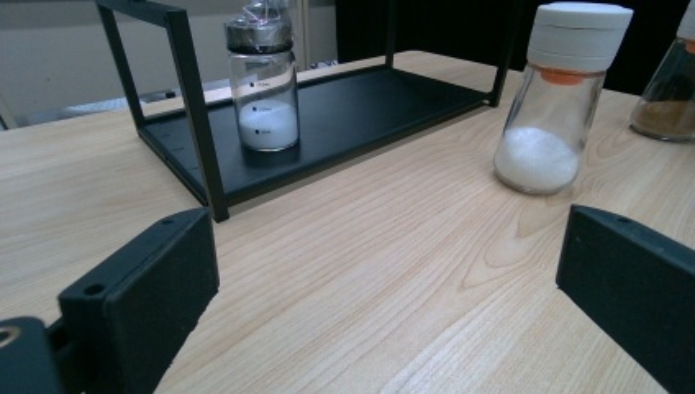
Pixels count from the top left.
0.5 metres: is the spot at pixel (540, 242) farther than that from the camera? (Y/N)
N
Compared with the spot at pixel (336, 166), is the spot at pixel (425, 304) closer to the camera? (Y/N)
Y
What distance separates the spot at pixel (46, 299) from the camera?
0.229 metres
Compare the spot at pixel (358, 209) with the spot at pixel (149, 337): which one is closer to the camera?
the spot at pixel (149, 337)
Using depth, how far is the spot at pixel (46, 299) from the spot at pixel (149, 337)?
0.222 metres
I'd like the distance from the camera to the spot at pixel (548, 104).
0.302 metres
